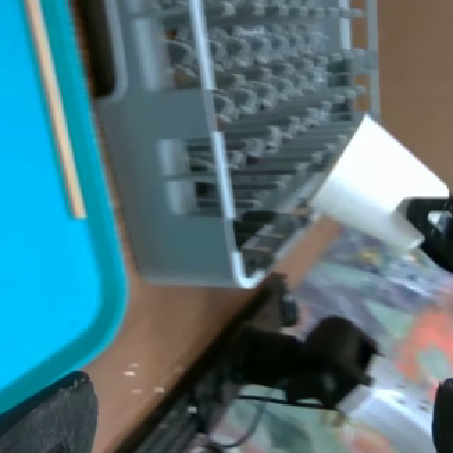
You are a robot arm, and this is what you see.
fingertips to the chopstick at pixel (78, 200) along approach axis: 23.7 centimetres.
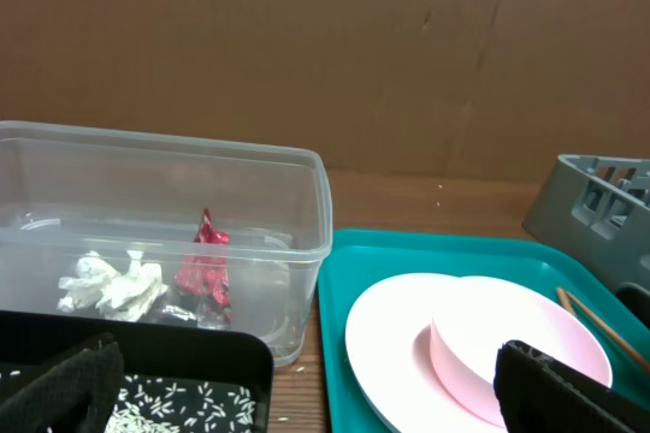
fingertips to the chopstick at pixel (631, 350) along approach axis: 18.6 centimetres.
